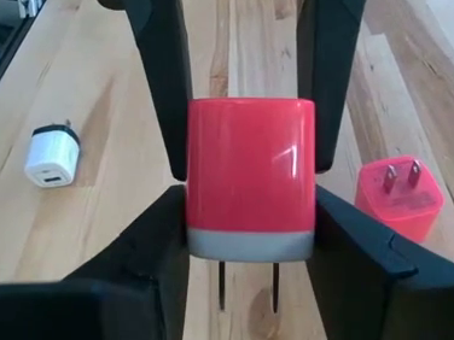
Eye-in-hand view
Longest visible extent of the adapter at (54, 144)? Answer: 2 inches.
